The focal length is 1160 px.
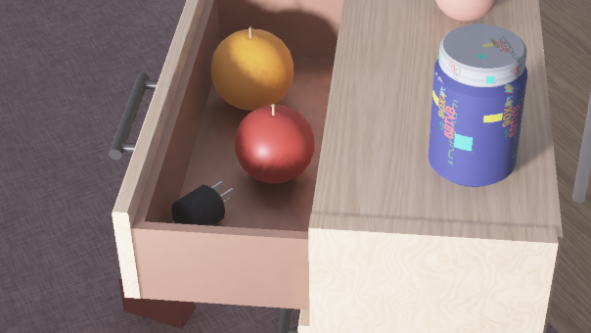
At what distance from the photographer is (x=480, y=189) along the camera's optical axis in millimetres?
812

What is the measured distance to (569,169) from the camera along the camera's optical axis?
2.644 m

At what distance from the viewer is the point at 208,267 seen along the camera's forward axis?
2.800 feet

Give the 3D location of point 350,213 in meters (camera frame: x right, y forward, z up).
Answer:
(0.038, 0.796, -0.032)

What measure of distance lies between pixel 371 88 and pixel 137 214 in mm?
209

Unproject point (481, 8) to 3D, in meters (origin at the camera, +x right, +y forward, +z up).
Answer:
(0.154, 0.954, 0.131)

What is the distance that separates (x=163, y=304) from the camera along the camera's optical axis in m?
1.288

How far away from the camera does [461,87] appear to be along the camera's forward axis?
2.501 ft

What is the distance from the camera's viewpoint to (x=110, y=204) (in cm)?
147.0

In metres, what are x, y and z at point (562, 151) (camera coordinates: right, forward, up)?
(0.624, 2.697, 0.035)

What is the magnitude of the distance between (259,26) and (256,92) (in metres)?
0.113

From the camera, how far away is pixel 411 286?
0.808 metres

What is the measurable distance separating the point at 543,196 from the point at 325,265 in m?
0.160

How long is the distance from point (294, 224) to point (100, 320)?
17.87 inches

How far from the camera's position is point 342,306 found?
82.8 centimetres

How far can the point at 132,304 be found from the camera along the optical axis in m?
1.311
